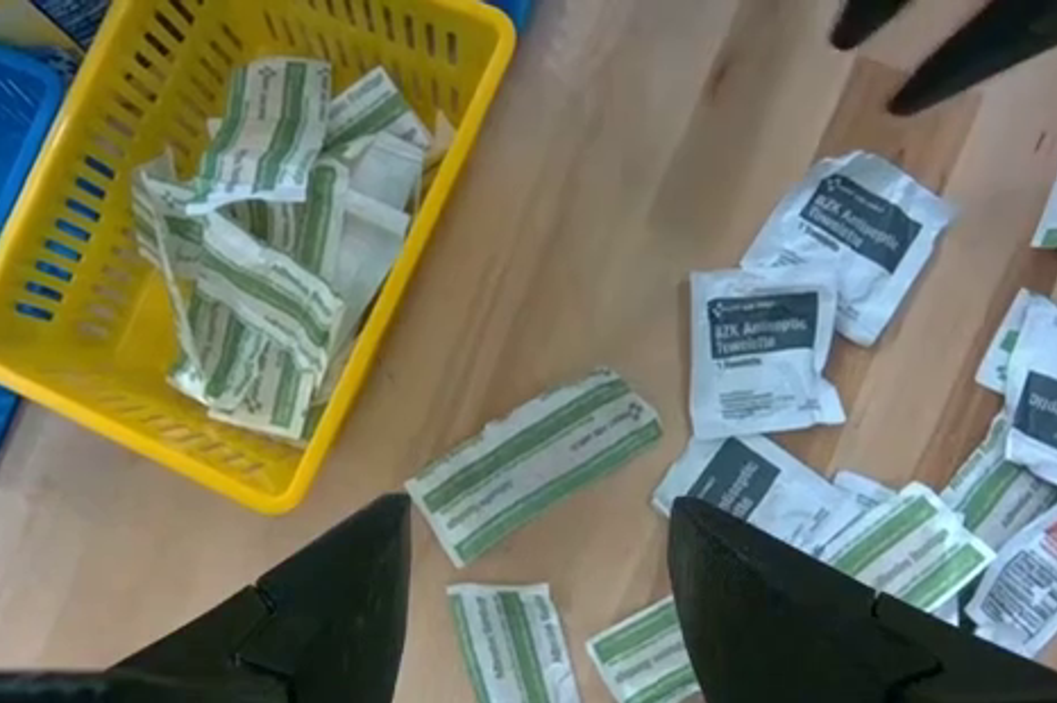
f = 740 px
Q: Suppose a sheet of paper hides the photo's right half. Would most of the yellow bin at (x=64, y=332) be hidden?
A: no
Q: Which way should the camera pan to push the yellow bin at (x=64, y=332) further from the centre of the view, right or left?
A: right
